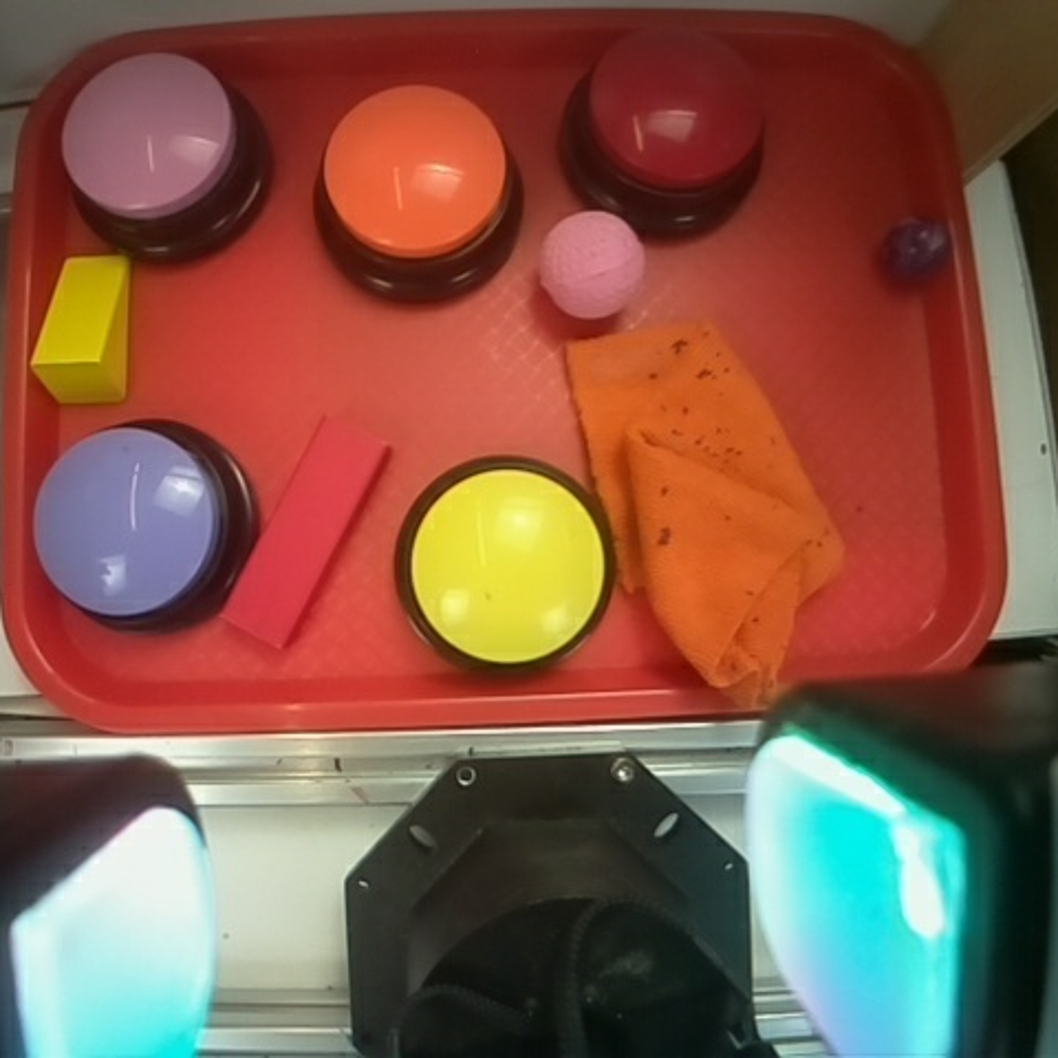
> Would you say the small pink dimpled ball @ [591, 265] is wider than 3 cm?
yep
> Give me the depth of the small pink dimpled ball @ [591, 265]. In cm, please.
Close to 27.5 cm.
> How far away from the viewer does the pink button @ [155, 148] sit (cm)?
About 27.2 cm.
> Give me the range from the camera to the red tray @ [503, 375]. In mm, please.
Approximately 297 mm.
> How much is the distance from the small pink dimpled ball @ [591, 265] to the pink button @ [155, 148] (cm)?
17.5 cm or so.
